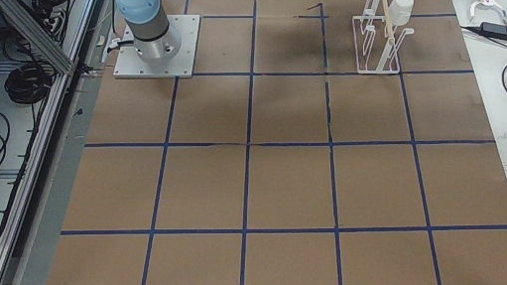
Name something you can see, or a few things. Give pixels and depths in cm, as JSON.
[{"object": "white ikea cup", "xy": [401, 8], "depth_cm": 112.0}, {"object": "black power adapter", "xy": [492, 30], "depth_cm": 132.8}, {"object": "white wire cup rack", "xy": [377, 42], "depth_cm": 123.7}]
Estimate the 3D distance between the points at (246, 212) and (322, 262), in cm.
23.1
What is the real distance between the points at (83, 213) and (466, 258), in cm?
99.1
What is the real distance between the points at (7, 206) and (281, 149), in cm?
139.5
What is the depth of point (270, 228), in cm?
94.9
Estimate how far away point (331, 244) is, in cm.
92.9
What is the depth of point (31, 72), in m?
1.949
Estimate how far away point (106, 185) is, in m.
1.007
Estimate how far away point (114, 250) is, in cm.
92.7
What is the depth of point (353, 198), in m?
0.984
